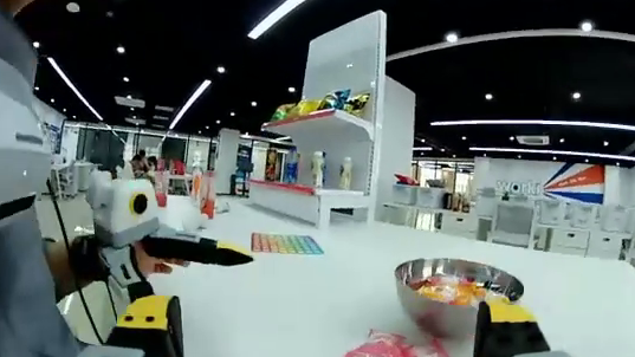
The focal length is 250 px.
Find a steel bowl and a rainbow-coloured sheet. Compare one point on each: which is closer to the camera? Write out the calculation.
Steel bowl: pixel (448, 320), depth ≈ 23.0 cm
Rainbow-coloured sheet: pixel (261, 241), depth ≈ 74.5 cm
Compare the depths: 23.0 < 74.5
Answer: steel bowl
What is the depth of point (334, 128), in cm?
130.7
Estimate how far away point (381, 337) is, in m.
0.27
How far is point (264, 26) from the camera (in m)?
2.29
